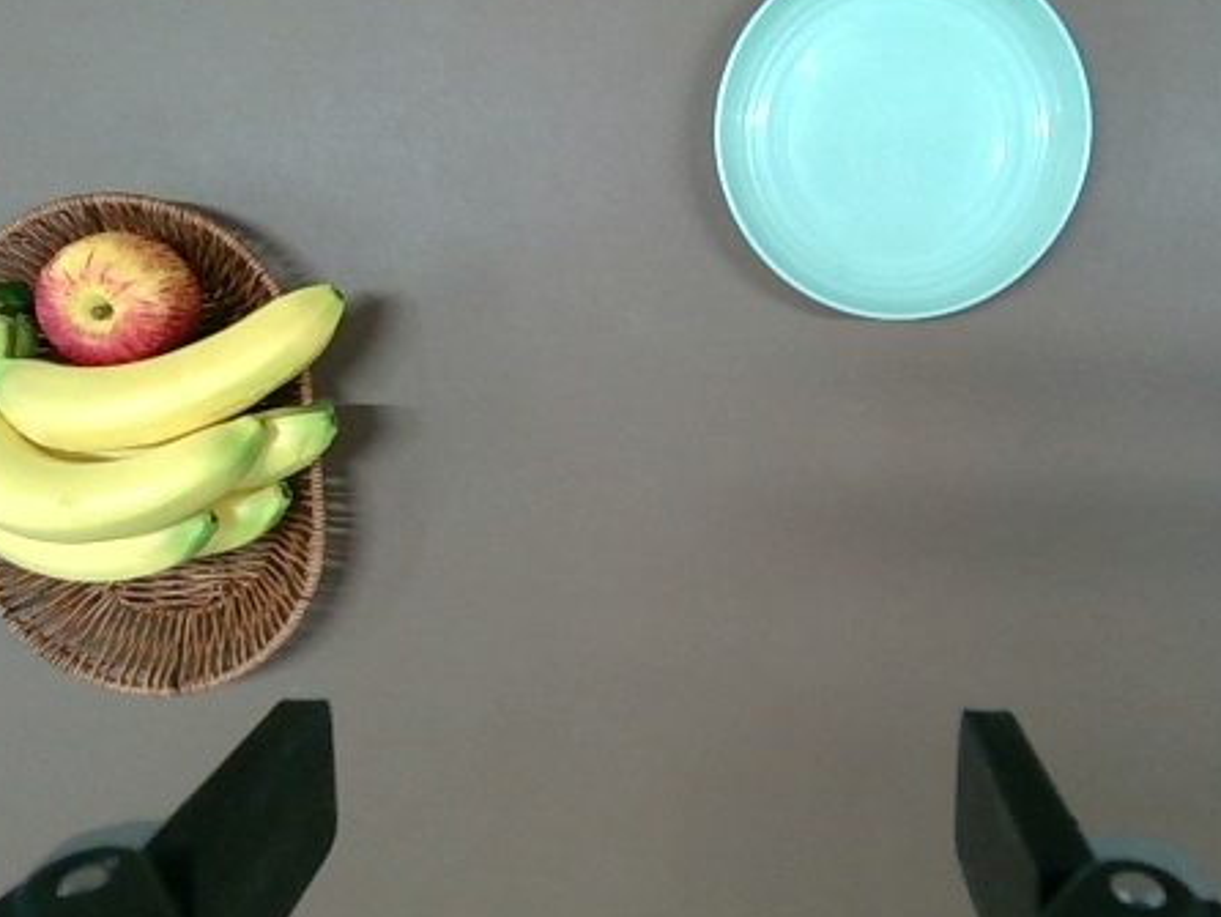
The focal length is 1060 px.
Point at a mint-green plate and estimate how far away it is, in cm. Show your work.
Position in the image: (904, 94)
Opposite edges: (715, 128), (1090, 128)
Apparent size = 1090 - 715 = 375 px
True size ~ 19.8 cm
Depth = focal length * true size / apparent size = 1060 * 19.8 / 375 = 56.0 cm
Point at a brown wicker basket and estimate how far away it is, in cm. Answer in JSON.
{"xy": [179, 630], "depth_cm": 60.6}
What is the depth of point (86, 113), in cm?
58.6
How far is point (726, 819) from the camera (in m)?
0.630
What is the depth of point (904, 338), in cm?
59.5
